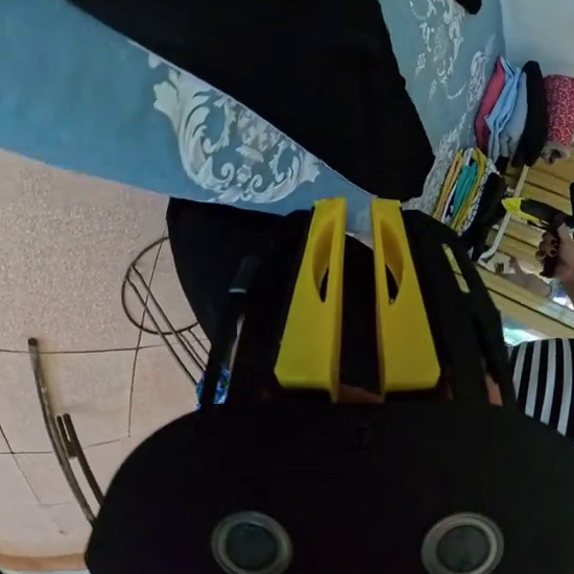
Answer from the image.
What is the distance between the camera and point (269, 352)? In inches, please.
3.0 in
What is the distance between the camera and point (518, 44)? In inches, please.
24.3 in
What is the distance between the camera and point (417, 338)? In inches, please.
2.8 in
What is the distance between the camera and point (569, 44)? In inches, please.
17.4 in
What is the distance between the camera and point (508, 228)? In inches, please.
57.6 in
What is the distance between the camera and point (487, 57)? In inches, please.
24.6 in
